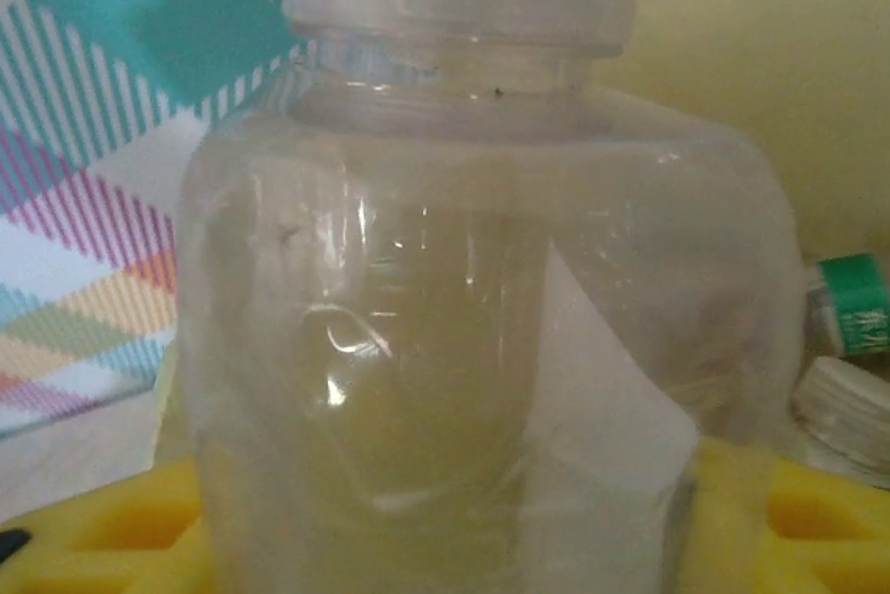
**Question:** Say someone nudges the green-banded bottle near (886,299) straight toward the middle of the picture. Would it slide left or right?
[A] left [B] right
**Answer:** A

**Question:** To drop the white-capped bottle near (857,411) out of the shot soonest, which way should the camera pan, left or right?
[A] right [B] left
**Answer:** B

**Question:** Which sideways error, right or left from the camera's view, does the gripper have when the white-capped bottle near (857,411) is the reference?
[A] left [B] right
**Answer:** A

